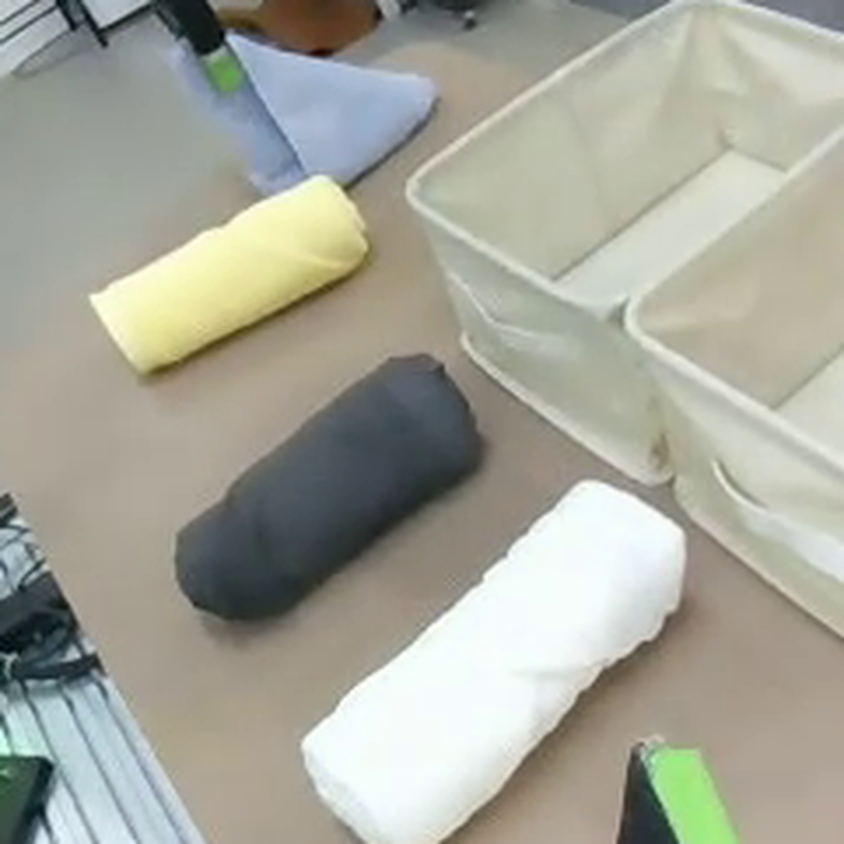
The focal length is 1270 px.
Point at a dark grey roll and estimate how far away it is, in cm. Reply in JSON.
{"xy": [393, 443], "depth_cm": 76.4}
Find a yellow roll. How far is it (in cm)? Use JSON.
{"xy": [299, 239], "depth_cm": 96.8}
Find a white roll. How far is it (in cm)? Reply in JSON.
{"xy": [432, 737], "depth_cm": 59.4}
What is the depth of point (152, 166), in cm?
326.9
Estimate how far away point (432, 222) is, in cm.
77.8
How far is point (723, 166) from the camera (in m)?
0.893
